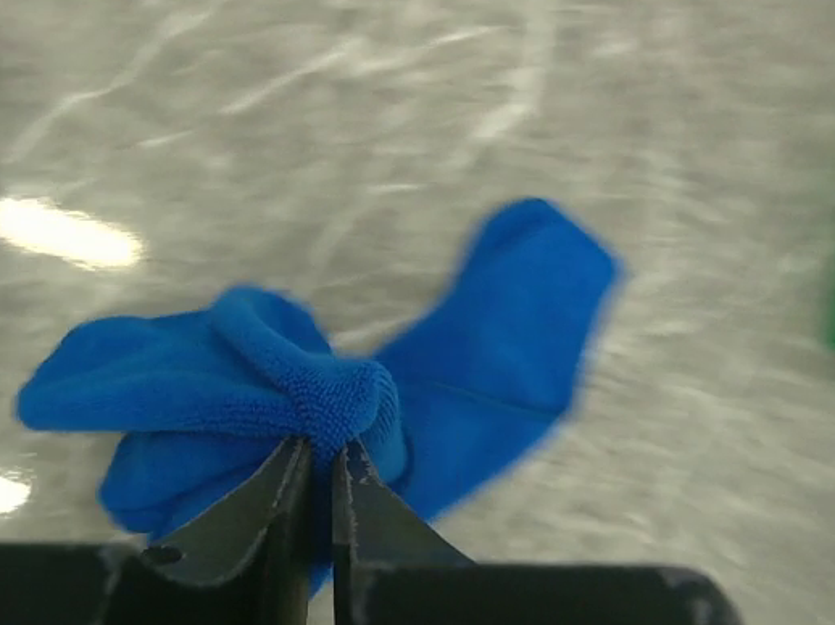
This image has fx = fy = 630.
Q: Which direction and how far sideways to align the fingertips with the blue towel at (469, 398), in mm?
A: Right by 72 millimeters
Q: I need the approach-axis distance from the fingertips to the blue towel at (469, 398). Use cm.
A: 13.3 centimeters
